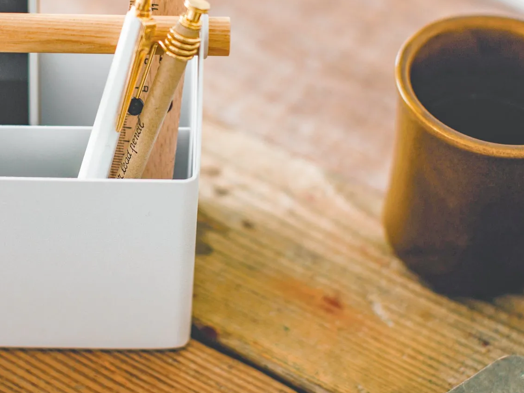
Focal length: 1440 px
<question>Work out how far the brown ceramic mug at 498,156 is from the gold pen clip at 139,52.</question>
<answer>13.7 cm.</answer>
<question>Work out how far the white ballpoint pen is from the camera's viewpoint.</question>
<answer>50.6 cm.</answer>
